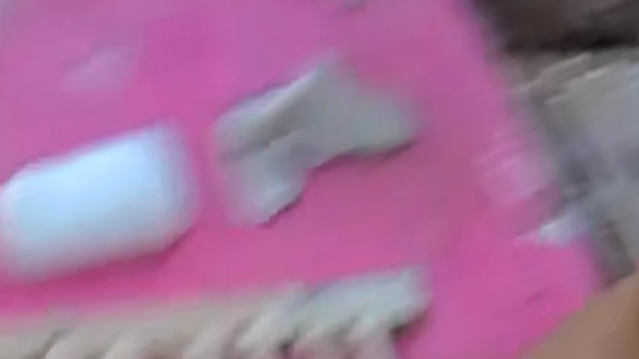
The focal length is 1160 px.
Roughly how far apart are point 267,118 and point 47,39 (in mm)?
197

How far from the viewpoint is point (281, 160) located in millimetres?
722

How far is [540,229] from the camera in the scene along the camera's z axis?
0.677m

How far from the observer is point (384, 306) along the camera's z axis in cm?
61.4

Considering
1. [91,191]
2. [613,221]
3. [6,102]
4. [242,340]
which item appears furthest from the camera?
[613,221]

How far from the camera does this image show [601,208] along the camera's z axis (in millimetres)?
1151

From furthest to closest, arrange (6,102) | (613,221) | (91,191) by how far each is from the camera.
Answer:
1. (613,221)
2. (6,102)
3. (91,191)

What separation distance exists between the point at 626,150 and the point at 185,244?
62.7cm

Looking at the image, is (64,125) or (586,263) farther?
(64,125)

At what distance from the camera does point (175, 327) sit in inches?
23.80

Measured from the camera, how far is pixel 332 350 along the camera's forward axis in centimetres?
59.5

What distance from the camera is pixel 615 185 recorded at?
1.152 m

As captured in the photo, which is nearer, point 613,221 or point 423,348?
point 423,348

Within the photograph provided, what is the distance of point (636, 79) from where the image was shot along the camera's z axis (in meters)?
1.197

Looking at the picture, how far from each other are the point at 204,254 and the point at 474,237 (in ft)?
0.512

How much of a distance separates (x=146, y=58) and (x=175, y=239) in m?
0.215

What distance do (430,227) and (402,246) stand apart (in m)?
0.025

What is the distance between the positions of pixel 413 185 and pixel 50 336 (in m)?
0.235

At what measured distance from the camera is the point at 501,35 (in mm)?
1670

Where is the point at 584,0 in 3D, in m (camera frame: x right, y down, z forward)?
(0.387, -0.261, 1.669)

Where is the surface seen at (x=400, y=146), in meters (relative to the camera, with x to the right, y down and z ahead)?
(0.051, -0.021, 0.737)

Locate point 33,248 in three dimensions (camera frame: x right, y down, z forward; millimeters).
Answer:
(-153, 37, 641)

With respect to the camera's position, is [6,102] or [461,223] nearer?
[461,223]
